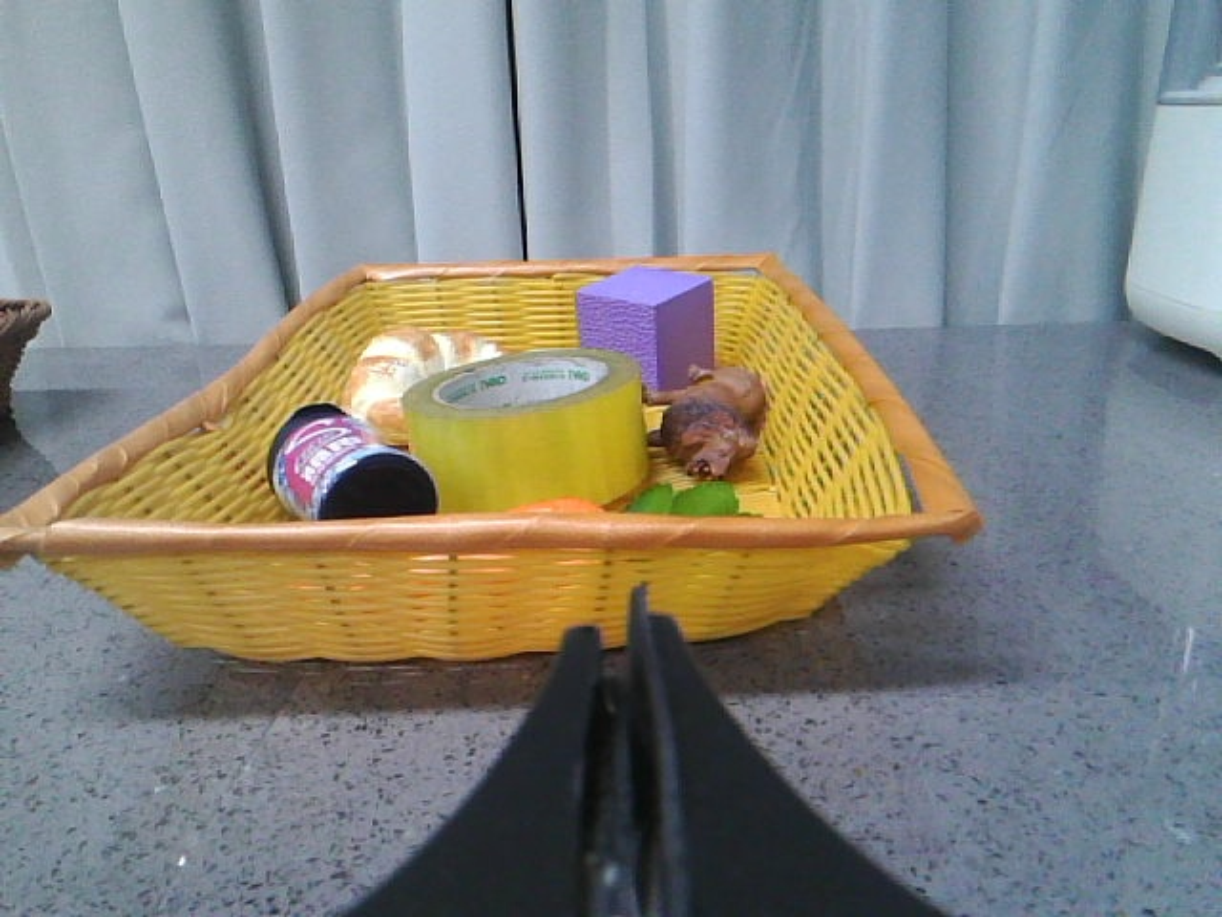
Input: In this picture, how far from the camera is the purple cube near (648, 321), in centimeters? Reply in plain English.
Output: The estimated depth of the purple cube near (648, 321) from the camera is 52.3 cm.
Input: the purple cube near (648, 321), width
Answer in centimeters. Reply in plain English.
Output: The purple cube near (648, 321) is roughly 8.1 cm across.
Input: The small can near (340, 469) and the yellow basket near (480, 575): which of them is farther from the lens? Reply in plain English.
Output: Of the small can near (340, 469) and the yellow basket near (480, 575), the one with the larger depth is the small can.
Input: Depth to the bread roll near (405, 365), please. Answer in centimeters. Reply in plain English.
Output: The bread roll near (405, 365) has a depth from the camera of 49.8 cm.
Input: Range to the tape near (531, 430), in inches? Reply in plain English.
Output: Seen from the camera, the tape near (531, 430) lies at a depth of 15.2 in.
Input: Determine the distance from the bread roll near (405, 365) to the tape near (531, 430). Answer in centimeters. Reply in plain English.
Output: Between the bread roll near (405, 365) and the tape near (531, 430), the distance is 14.1 cm.
